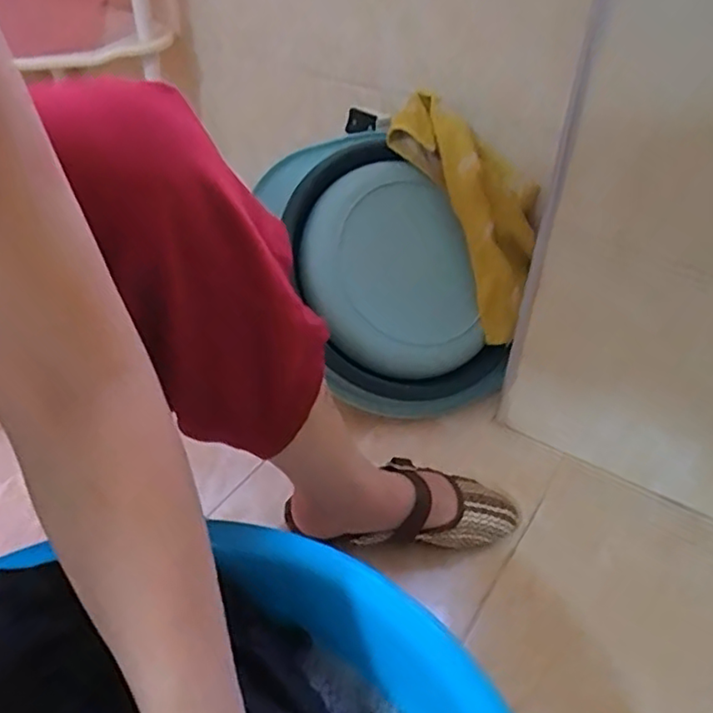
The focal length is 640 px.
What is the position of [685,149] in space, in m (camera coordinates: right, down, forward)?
(0.285, -0.179, 0.546)

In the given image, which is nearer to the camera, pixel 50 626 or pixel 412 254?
pixel 50 626

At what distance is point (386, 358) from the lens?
0.790 metres

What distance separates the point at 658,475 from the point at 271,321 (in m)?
0.541

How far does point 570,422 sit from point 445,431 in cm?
15.6

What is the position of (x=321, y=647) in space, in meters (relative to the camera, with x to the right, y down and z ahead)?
(-0.027, 0.226, 0.497)

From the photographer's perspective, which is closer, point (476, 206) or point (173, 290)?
point (173, 290)

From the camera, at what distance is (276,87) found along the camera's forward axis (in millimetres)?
1025

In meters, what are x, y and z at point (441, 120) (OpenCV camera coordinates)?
(0.110, -0.303, 0.818)

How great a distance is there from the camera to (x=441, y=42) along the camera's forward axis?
3.109 feet

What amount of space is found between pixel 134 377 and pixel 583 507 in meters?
0.590

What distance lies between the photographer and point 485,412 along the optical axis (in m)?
0.836

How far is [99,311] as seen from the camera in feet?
0.941

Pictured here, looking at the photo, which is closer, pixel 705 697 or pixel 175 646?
pixel 175 646

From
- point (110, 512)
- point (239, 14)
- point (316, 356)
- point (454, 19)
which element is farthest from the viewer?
point (239, 14)

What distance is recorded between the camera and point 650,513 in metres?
0.732

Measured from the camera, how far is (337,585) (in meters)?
0.464

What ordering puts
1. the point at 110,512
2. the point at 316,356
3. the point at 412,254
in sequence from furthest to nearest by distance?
1. the point at 412,254
2. the point at 316,356
3. the point at 110,512

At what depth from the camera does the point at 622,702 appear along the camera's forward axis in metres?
0.561

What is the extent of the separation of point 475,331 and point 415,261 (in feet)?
0.393

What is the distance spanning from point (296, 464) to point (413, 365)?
25.3 centimetres

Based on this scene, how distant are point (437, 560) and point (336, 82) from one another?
0.704m

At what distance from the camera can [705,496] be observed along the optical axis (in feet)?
2.335
